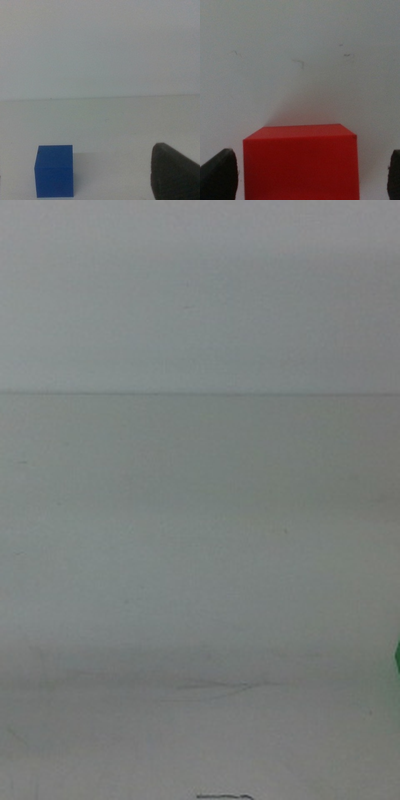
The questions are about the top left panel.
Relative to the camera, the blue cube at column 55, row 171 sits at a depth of 32.0 centimetres.
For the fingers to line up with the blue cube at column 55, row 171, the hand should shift 2.1 centimetres to the left.
